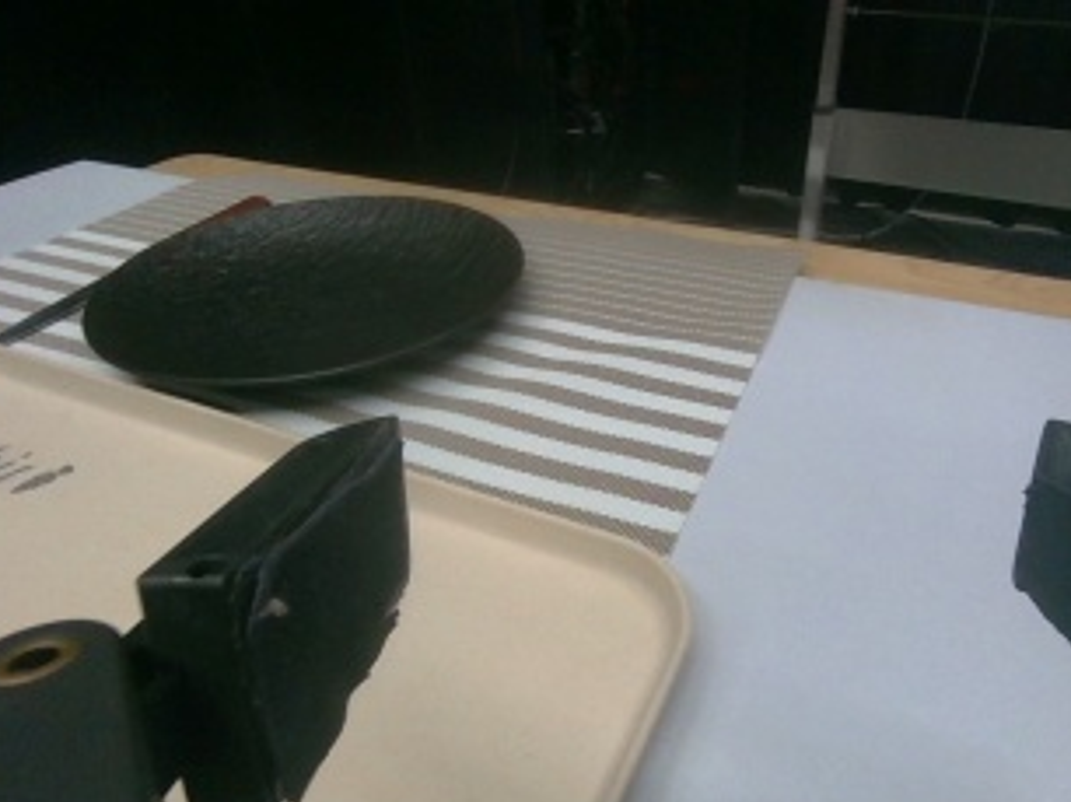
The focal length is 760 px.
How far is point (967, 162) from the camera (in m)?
1.575
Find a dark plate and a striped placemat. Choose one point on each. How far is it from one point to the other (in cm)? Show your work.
Dark plate: at (306, 288), depth ≈ 40.3 cm
Striped placemat: at (561, 411), depth ≈ 32.5 cm
Difference across the image ≈ 15.8 cm
Depth difference = 40.3 − 32.5 = 7.8 cm
Distance = √(difference across the image² + depth difference²) = √(15.8² + 7.8²) = 17.6 cm
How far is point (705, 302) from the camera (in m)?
0.405
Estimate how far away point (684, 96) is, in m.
1.855
